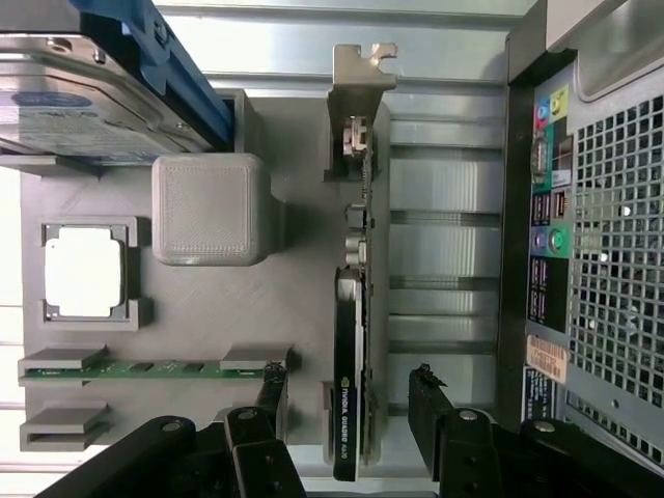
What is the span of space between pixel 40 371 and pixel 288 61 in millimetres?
225

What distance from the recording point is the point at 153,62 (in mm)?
113

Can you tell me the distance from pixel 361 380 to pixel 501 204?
14.6cm

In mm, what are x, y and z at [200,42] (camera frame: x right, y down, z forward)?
(-79, -128, 245)

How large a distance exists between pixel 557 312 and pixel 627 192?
7.1 centimetres

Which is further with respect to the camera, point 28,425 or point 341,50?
point 28,425

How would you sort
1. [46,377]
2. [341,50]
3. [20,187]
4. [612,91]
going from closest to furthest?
1. [341,50]
2. [612,91]
3. [46,377]
4. [20,187]

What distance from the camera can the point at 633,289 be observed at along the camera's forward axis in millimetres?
157

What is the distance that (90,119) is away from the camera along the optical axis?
148mm

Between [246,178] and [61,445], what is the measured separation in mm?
211

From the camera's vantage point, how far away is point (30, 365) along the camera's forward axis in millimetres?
218

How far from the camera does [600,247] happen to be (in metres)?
0.17

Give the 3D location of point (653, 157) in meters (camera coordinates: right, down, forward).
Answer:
(0.118, -0.036, 0.148)

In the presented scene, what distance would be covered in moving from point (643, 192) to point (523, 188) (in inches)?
3.23

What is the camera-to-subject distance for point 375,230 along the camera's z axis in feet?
0.81

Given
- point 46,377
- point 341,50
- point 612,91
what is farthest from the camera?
point 46,377

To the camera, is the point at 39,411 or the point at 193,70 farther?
the point at 39,411

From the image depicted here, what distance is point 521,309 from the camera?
238 mm

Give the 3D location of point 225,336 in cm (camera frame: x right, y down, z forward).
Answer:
(-6.3, 5.0, 24.5)

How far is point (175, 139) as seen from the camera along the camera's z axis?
0.17 m

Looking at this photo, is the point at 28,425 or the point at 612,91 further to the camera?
the point at 28,425

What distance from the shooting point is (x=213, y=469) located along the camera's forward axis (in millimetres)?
92

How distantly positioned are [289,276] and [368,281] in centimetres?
8.2
